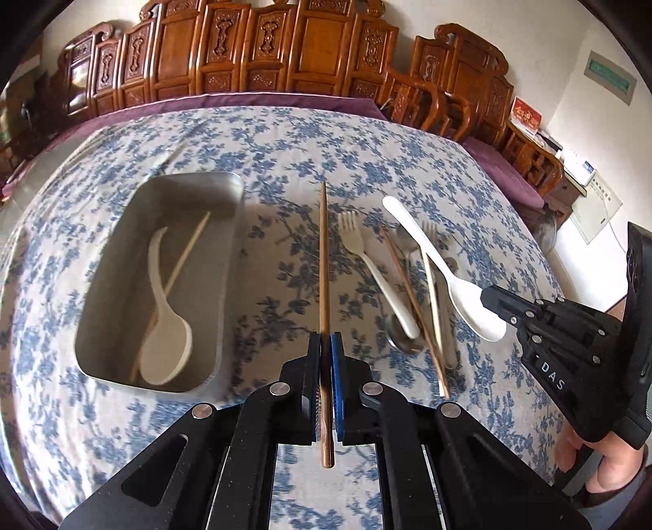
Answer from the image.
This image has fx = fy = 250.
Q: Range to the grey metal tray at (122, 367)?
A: 151 millimeters, roughly.
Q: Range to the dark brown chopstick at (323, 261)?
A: 162 millimeters, roughly.
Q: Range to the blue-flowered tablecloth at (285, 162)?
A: 342 millimeters, roughly.
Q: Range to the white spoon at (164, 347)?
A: 152 millimeters, roughly.
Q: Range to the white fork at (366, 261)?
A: 251 millimeters, roughly.
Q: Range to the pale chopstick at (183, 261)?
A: 219 millimeters, roughly.
